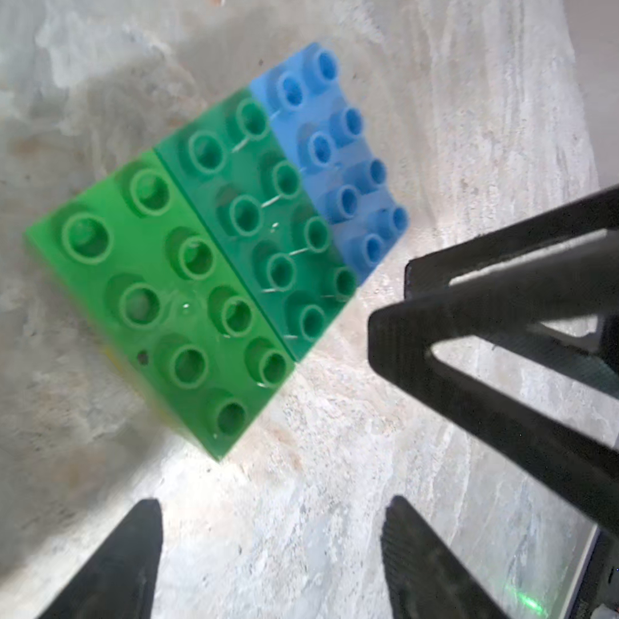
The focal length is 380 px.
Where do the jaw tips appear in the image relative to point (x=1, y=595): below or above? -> Above.
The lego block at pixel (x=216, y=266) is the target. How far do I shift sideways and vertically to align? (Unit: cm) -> 1.6 centimeters left, 4.7 centimeters up.
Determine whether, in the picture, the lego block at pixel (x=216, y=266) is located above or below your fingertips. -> Above.
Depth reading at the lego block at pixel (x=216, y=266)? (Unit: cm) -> 10.4 centimeters.
